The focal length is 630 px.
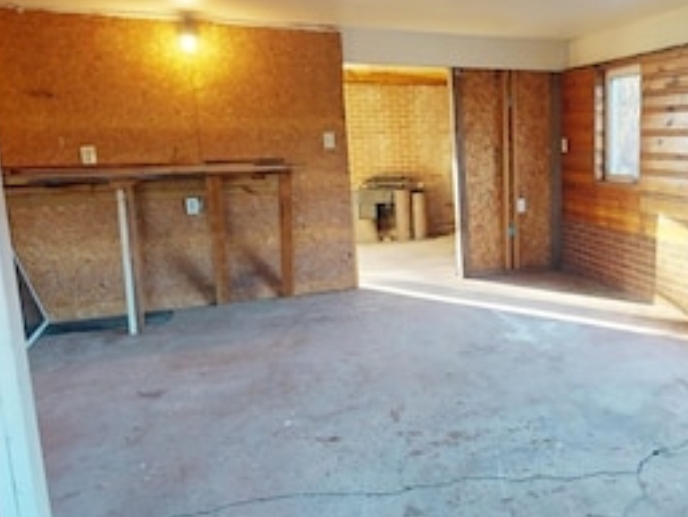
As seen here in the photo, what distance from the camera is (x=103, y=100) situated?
17.7 ft

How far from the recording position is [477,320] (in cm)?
472

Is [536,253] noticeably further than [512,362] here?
Yes

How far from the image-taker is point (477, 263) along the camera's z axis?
20.5 ft

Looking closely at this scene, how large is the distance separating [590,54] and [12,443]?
5156 mm

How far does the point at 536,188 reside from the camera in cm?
612

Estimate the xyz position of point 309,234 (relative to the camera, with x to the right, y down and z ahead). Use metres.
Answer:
(-0.20, -0.22, 5.83)

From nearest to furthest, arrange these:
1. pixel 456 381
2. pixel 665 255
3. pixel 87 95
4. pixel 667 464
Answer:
pixel 667 464, pixel 456 381, pixel 665 255, pixel 87 95

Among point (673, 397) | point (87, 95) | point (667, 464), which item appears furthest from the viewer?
point (87, 95)

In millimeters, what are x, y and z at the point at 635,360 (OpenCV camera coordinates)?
(1790, 634, 3548)

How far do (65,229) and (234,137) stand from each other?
1361 mm

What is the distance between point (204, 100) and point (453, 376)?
10.3 feet

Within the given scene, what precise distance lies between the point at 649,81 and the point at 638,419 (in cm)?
293

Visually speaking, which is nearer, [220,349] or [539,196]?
[220,349]

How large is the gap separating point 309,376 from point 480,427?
1.26m

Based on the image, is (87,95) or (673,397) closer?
(673,397)

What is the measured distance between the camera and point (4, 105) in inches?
208

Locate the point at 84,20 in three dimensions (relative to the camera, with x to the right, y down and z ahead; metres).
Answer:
(-1.74, -1.75, 5.26)

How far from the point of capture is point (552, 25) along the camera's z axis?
5.00 metres

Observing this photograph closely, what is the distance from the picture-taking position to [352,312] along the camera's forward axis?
5.28m

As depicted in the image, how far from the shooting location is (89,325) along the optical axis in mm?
5472

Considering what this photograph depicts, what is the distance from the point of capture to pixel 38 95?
17.5ft

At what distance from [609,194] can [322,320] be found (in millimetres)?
2718
